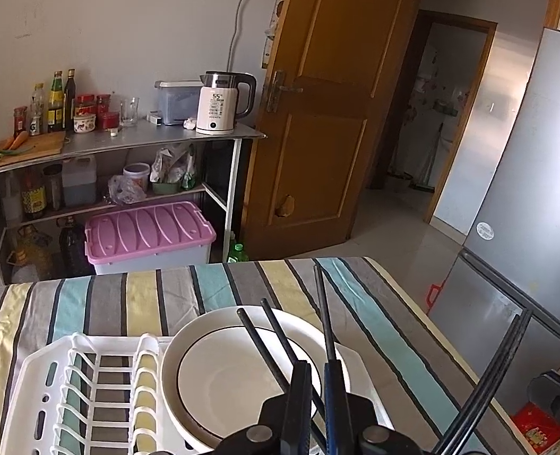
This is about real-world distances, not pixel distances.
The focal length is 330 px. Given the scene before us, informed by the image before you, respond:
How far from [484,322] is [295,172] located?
1089mm

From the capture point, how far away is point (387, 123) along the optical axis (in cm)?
297.5

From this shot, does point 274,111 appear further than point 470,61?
No

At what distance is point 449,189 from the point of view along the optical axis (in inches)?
103.43

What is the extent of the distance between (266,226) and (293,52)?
860 mm

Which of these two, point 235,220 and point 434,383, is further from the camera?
point 235,220

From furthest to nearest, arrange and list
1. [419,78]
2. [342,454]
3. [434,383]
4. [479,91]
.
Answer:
[419,78], [479,91], [434,383], [342,454]

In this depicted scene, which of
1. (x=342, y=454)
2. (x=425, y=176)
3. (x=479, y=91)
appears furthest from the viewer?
(x=425, y=176)

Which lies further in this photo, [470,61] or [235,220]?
[470,61]

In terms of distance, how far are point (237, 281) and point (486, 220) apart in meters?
0.753

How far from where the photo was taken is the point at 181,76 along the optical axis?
1379 millimetres

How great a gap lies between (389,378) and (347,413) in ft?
1.034

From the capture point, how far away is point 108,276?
0.426m

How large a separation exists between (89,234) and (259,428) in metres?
1.360

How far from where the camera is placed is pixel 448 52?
2.707m

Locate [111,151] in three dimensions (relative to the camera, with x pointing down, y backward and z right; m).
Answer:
(-0.375, -1.339, -0.778)

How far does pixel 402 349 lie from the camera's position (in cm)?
39.0

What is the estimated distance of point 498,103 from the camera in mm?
2067

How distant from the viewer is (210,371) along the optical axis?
0.828 feet

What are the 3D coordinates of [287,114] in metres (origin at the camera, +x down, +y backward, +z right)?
(-0.503, -1.397, 0.022)

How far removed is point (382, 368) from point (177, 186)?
4.379 ft

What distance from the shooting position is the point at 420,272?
1.993 m

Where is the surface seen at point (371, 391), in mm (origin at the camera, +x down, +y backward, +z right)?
(173, -306, 96)
